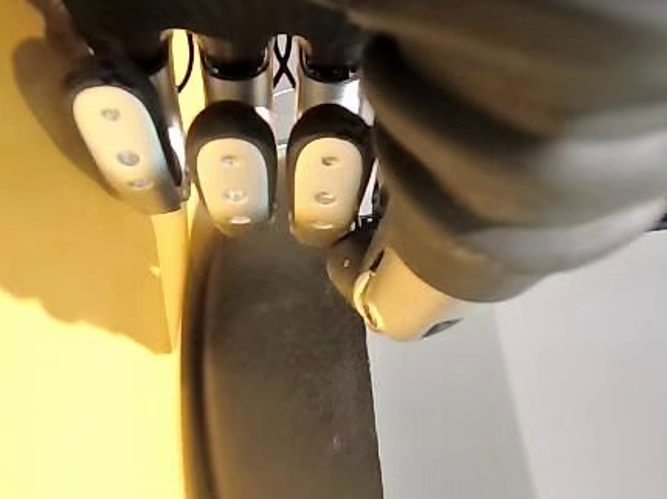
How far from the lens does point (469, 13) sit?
0.049 metres

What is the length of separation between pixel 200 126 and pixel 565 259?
70mm

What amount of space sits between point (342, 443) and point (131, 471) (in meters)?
0.054

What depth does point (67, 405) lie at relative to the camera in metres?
0.076

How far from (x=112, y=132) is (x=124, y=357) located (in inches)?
1.79

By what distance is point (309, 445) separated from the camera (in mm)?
124

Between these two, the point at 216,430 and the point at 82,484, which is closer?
the point at 82,484

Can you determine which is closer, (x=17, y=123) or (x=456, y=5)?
(x=456, y=5)

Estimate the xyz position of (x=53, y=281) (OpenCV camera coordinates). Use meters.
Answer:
(-0.048, 0.005, 0.077)

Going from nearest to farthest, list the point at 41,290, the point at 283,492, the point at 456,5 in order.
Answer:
the point at 456,5
the point at 41,290
the point at 283,492

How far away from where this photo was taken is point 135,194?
0.098 metres

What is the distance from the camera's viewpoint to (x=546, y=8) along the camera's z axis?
46 mm

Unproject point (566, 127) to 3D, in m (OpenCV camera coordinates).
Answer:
(0.025, -0.013, 0.053)

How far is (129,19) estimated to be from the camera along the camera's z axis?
0.235 feet

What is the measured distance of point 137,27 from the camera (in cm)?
7.3

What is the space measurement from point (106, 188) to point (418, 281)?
0.066 meters

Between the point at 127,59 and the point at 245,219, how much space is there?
0.047m

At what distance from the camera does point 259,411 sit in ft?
0.408

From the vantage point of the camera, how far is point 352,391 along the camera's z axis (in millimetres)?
125

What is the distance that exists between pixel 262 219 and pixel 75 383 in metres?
0.057

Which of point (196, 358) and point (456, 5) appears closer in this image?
point (456, 5)

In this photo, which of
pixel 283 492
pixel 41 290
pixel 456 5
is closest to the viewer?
pixel 456 5

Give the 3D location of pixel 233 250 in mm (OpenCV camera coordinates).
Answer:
(-30, 0, 140)
